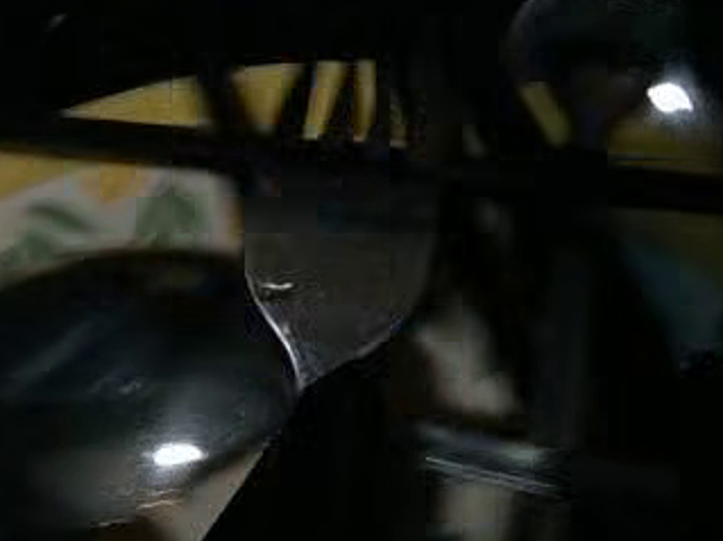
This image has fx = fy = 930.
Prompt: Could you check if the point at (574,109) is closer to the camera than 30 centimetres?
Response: yes

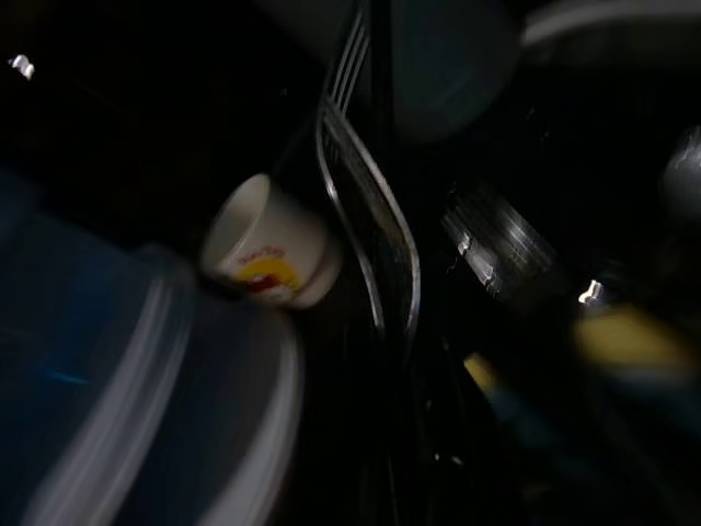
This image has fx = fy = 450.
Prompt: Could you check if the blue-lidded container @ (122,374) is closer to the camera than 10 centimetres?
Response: no

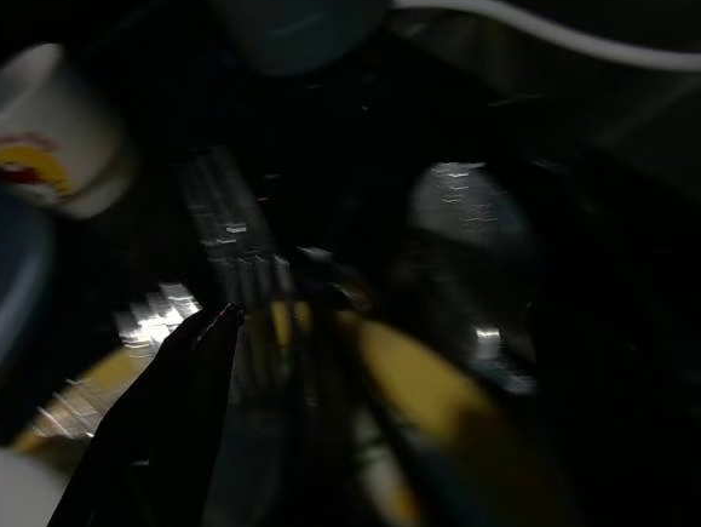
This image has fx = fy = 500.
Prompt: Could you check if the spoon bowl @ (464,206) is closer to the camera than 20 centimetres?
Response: yes

